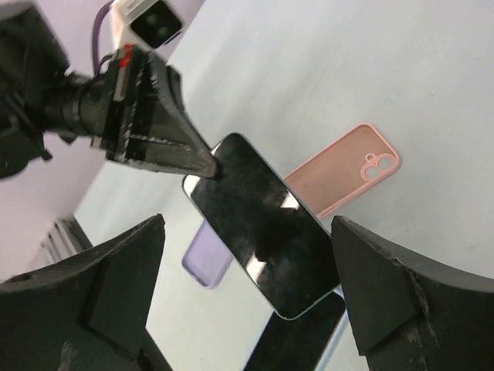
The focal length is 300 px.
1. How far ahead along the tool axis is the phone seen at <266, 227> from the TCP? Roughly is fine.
4 centimeters in the pointing direction.
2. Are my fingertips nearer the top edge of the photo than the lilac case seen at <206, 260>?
Yes.
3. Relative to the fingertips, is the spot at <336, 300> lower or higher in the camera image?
The spot at <336, 300> is lower in the camera image.
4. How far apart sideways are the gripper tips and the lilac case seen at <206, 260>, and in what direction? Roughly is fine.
6 centimeters left to line up with the lilac case seen at <206, 260>.
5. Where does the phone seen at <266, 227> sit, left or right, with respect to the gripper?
right
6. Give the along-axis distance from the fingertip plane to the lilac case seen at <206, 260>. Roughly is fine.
About 11 centimeters, forward only.
